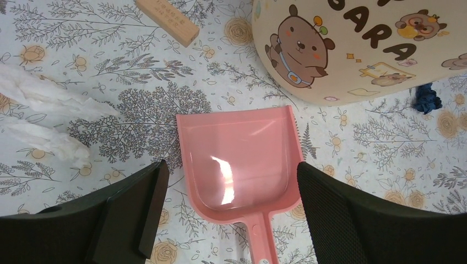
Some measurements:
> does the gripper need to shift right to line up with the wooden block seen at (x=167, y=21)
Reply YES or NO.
NO
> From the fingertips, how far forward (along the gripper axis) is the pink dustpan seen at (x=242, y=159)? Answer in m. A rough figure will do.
Roughly 0.08 metres ahead of the tips.
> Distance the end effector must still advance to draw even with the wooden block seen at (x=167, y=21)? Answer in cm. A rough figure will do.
Looks like 20 centimetres.
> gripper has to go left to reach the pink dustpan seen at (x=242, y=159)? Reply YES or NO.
NO
